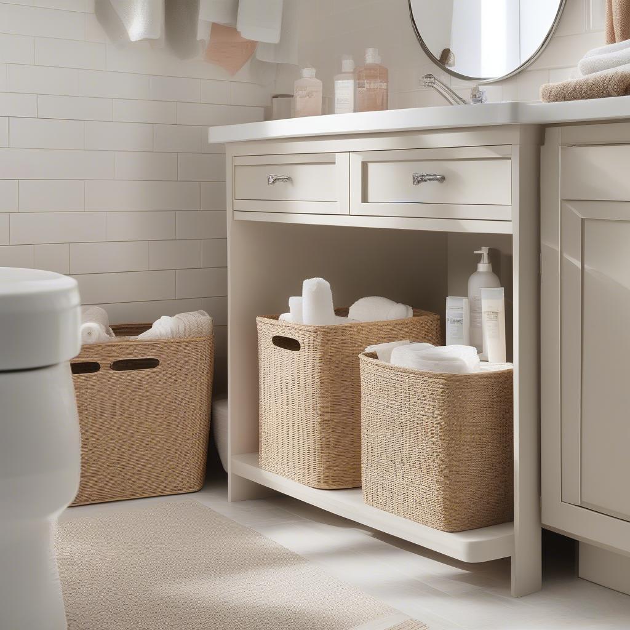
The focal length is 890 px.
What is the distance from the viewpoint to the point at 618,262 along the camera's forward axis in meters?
1.45

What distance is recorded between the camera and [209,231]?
8.82ft

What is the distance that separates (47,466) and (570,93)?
1.04m

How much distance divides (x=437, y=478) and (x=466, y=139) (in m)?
0.63

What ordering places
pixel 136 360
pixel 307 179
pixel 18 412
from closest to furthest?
pixel 18 412, pixel 307 179, pixel 136 360

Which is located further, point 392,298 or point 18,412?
point 392,298

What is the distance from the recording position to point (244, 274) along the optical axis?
7.42 ft

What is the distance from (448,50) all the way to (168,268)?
1.00 meters

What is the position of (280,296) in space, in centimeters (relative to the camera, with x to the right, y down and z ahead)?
(-9, -5, 232)

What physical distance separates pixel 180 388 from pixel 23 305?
130 cm

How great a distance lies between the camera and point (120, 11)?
8.01ft

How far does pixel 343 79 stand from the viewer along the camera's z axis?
7.97 feet

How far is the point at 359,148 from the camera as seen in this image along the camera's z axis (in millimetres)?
1812

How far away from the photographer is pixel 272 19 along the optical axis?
261cm

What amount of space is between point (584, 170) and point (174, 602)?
1048 mm

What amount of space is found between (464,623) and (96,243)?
4.91ft

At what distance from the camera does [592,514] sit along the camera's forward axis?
5.00 feet

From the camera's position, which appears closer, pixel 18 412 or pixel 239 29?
pixel 18 412

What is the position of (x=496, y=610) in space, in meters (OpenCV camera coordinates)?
(0.32, 0.52, 1.57)

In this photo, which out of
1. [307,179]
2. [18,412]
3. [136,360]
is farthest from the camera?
[136,360]

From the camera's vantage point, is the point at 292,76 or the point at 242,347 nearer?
the point at 242,347

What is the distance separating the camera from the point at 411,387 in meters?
1.69

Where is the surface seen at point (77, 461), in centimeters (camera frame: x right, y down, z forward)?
(-31, 19, 115)
